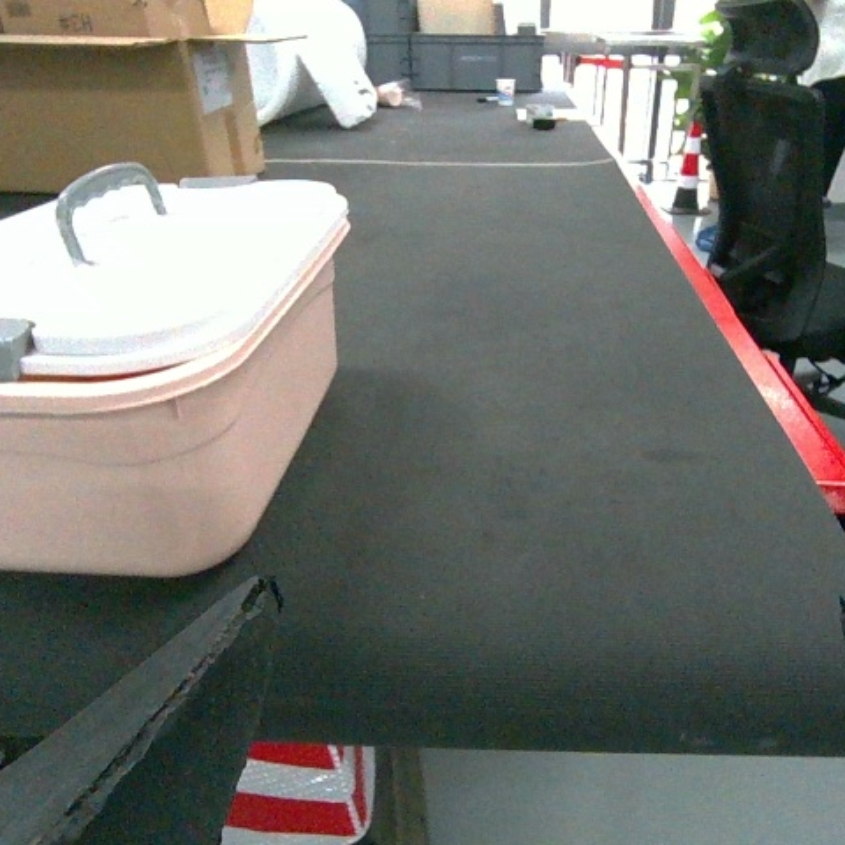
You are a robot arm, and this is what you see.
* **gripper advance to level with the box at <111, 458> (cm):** 21.2
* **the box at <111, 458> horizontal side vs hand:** left
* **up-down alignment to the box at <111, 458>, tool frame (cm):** down by 11.2
